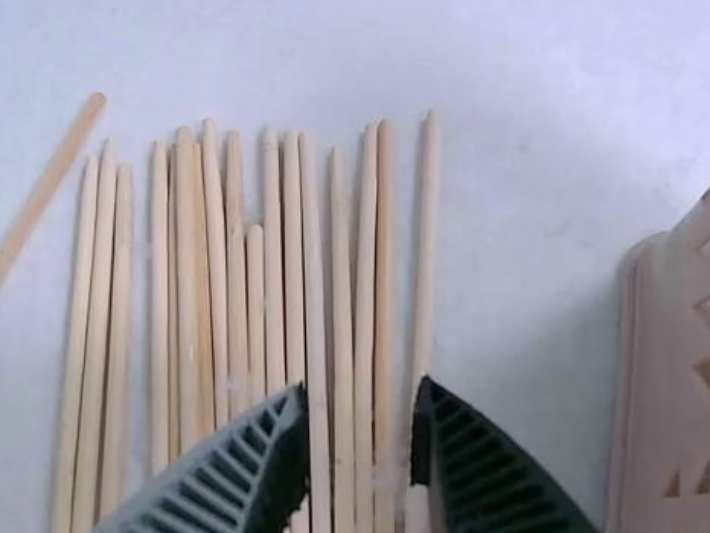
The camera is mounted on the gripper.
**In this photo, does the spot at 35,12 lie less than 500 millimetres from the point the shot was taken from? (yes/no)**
Yes.

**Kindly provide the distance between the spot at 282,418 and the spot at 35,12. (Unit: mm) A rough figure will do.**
187

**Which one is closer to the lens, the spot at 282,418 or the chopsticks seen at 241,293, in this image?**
spot at 282,418

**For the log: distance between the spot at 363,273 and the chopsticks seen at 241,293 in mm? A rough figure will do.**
38

